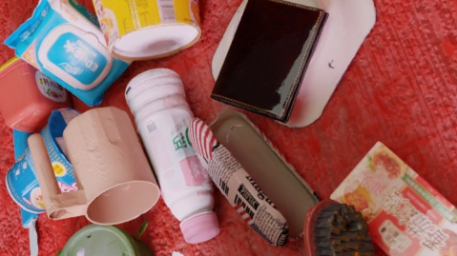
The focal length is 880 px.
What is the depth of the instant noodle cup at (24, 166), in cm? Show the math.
Edges: (49, 116), (45, 211)
Actual span ≈ 11.5 cm
Span in the image = √((49 − 45)² + (211 − 116)²) = 95 px
Distance = focal length × actual span ÷ span in the image = 880 × 11.5 ÷ 95 = 106.5 cm
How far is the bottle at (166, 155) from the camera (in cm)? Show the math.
Edges: (145, 70), (209, 240)
Actual span ≈ 20.0 cm
Span in the image = √((209 − 145)² + (240 − 70)²) = 182 px
Distance = focal length × actual span ÷ span in the image = 880 × 20.0 ÷ 182 = 96.7 cm
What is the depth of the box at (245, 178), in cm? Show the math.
Edges: (194, 117), (299, 235)
Actual span ≈ 16.0 cm
Span in the image = √((299 − 194)² + (235 − 117)²) = 158 px
Distance = focal length × actual span ÷ span in the image = 880 × 16.0 ÷ 158 = 89.1 cm
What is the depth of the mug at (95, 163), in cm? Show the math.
Edges: (76, 116), (119, 224)
Actual span ≈ 12.7 cm
Span in the image = √((119 − 76)² + (224 − 116)²) = 116 px
Distance = focal length × actual span ÷ span in the image = 880 × 12.7 ÷ 116 = 96.3 cm
